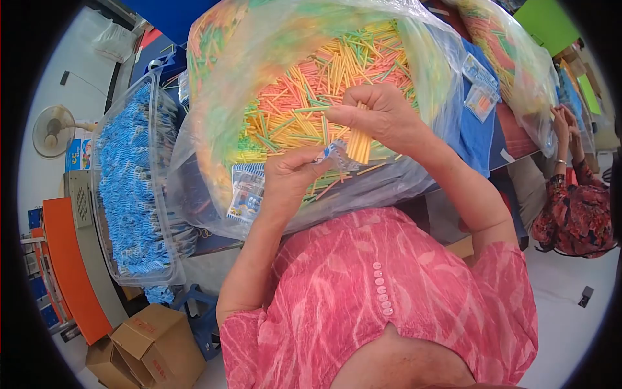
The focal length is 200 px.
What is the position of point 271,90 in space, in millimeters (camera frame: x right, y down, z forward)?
(-97, -196, 320)

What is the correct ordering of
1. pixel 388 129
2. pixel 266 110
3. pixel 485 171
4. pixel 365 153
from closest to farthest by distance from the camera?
1. pixel 388 129
2. pixel 365 153
3. pixel 266 110
4. pixel 485 171

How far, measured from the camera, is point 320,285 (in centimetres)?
23.0

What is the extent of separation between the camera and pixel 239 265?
273mm

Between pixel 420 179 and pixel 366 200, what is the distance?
11.3 centimetres

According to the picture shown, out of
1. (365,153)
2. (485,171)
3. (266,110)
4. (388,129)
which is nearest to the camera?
(388,129)

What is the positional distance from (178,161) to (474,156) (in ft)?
1.875

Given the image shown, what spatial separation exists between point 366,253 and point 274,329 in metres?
0.164

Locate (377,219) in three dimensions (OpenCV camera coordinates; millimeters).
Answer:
(91, 38, 332)

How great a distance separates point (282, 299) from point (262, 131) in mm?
285

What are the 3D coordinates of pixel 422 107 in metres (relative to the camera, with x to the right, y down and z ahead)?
(0.191, -0.171, 0.323)

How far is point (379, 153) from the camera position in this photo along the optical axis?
0.369m

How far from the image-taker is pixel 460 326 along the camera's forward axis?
0.132 metres

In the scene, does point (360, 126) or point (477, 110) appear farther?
point (477, 110)

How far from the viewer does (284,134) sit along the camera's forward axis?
0.352 m

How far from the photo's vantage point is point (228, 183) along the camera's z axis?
1.135 ft

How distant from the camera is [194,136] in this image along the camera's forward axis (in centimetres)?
22.7

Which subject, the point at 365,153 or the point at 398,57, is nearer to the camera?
the point at 365,153

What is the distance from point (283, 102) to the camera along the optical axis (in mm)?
340

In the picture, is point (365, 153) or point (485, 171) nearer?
point (365, 153)

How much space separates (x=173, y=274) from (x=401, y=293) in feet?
1.159

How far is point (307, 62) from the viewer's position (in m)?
0.324

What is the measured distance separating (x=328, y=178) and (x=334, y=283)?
20.2 centimetres
